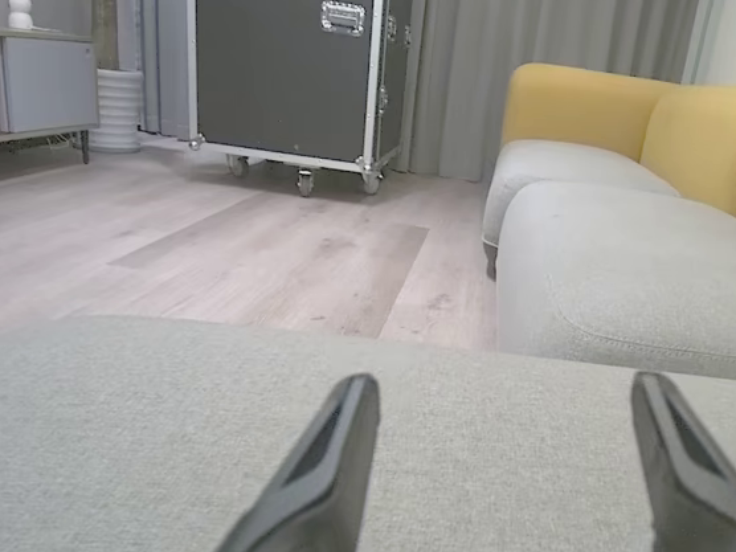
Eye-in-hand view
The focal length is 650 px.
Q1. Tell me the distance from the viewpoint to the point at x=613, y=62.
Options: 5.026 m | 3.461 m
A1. 3.461 m

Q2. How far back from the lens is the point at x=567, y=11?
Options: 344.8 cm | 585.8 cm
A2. 344.8 cm

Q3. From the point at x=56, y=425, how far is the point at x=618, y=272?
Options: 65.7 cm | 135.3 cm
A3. 65.7 cm

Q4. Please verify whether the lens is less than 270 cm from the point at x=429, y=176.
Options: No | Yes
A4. No

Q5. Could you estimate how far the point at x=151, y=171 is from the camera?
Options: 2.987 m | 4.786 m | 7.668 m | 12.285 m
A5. 2.987 m

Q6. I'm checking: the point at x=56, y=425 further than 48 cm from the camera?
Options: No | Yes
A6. No

